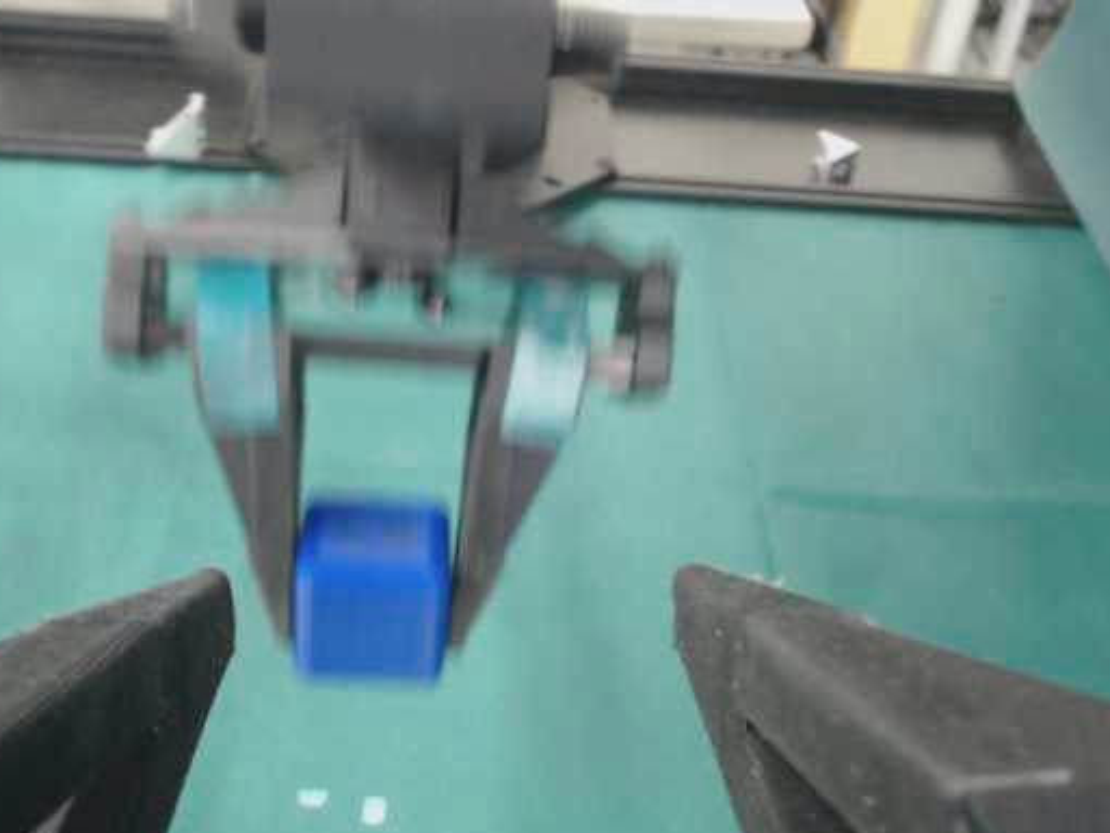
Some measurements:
### need width of the blue block at pixel <373, 567>
Tell me briefly.
Something like 3.1 centimeters.

